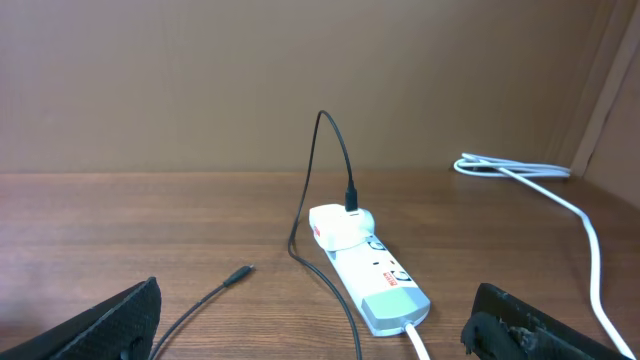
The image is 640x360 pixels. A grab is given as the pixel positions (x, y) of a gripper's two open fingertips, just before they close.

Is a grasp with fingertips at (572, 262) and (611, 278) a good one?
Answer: Yes

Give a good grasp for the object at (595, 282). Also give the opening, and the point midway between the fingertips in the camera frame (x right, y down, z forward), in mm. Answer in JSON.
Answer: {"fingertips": [[575, 249], [604, 257]], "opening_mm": 29, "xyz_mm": [345, 94, 405]}

